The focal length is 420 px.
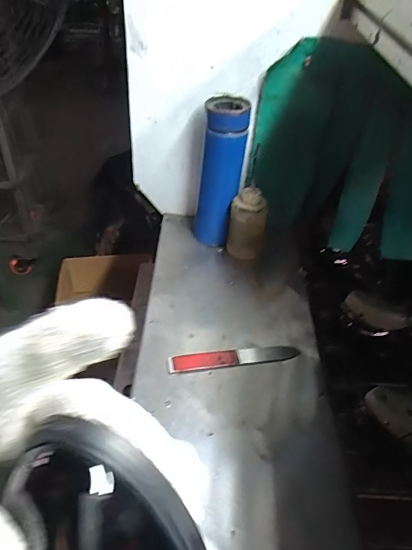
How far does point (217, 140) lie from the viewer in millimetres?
584

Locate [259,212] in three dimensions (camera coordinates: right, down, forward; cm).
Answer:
(7.9, -9.2, 61.5)

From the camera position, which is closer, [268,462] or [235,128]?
[268,462]

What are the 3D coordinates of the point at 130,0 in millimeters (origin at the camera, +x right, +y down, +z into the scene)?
(-99, -359, 542)

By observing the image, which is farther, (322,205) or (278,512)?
(322,205)

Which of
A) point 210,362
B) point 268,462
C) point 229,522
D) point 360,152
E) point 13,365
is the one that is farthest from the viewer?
point 360,152

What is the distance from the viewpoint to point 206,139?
1.922 feet

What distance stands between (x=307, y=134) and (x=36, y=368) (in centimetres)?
58.8

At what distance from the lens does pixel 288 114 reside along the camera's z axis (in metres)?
0.625

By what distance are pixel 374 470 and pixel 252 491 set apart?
14.9 cm

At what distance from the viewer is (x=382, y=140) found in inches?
24.04

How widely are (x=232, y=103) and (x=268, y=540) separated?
1.721ft

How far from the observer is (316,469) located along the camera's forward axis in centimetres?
42.6

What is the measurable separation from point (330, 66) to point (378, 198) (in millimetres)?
203

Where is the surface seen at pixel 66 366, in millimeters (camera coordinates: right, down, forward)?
(-52, 34, 156)

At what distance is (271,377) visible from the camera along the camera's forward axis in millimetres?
506

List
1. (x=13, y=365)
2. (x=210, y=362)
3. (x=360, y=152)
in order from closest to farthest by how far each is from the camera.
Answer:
1. (x=13, y=365)
2. (x=210, y=362)
3. (x=360, y=152)

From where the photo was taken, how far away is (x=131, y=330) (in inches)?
6.20

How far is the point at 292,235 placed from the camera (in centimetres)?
70.5

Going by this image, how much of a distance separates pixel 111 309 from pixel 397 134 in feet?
1.920

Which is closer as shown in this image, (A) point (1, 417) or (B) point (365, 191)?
(A) point (1, 417)

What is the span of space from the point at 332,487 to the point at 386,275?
34.7 centimetres

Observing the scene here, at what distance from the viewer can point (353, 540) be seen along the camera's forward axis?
0.381 m
